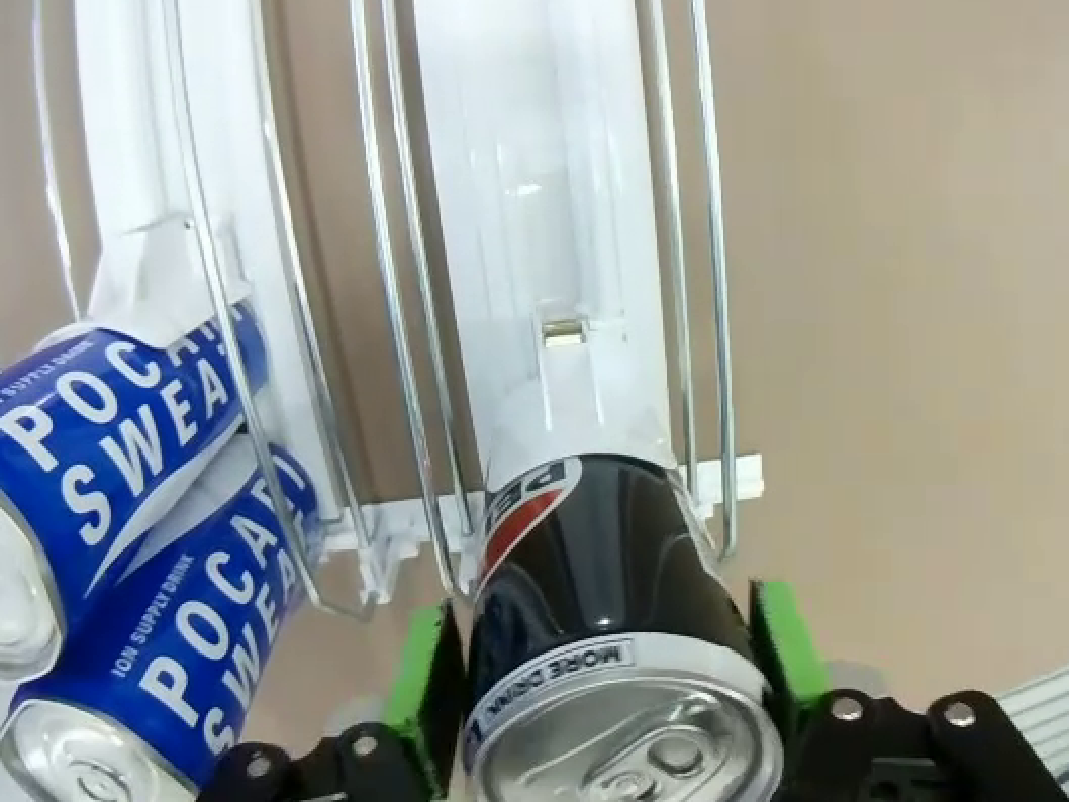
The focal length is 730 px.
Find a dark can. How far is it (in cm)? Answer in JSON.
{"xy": [621, 742], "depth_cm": 10.6}
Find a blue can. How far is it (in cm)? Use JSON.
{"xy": [114, 740], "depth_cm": 11.3}
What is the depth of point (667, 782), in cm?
10.9
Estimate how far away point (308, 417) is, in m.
0.230
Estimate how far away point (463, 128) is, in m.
0.204
